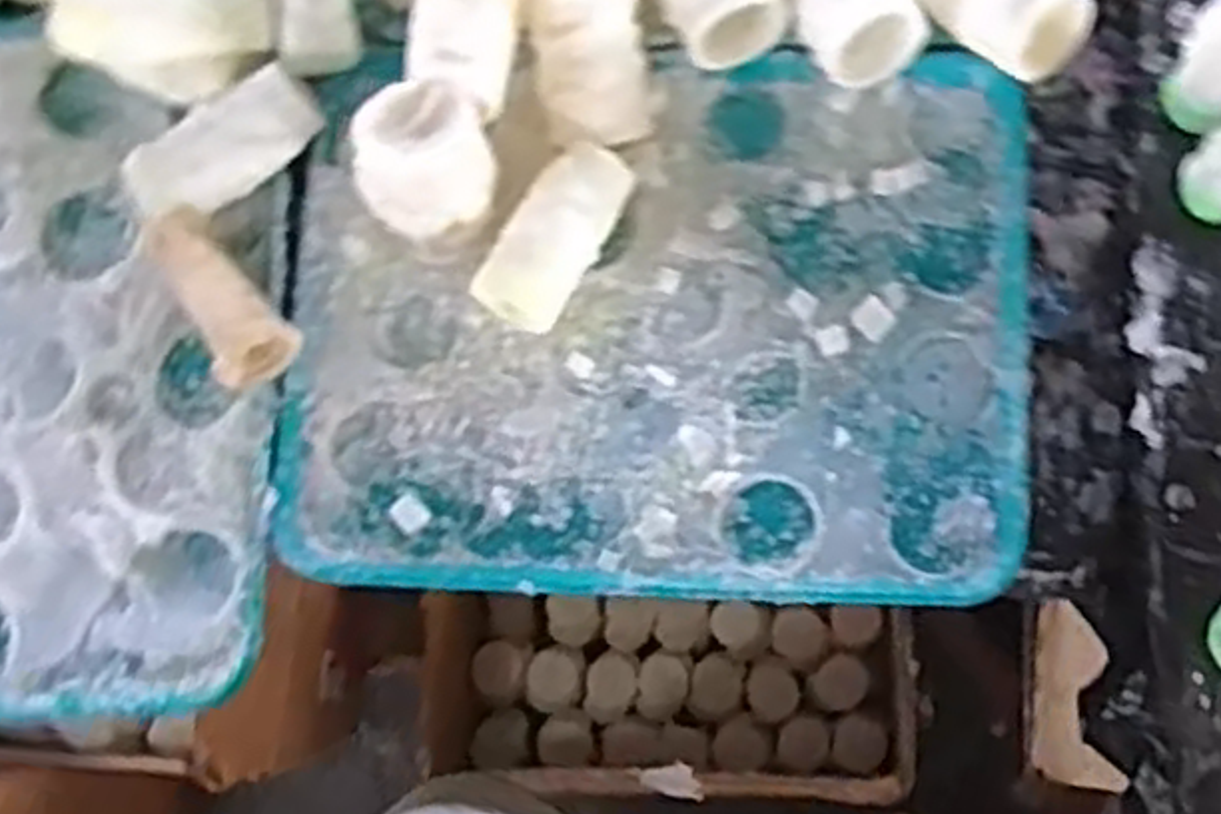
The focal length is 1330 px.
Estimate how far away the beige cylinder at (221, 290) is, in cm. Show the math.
Endpoints: (177, 210), (271, 379)
Real span ≈ 11.4 cm
Span in the image = √((271 - 177)² + (379 - 210)²) = 193 px
Depth = focal length × real span / span in the image = 1330 × 11.4 / 193 = 78.6 cm
